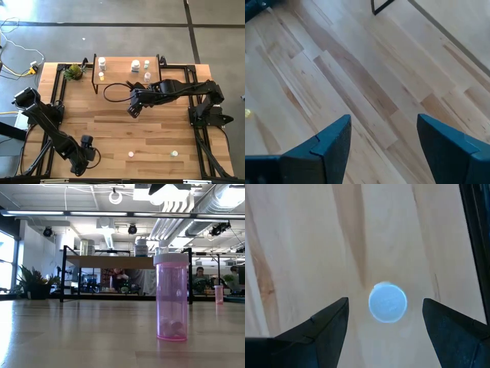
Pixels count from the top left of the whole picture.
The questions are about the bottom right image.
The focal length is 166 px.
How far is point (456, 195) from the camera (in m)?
0.177
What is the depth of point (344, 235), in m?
0.173
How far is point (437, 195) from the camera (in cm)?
17.6
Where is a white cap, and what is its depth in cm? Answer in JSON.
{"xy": [387, 302], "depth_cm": 11.2}
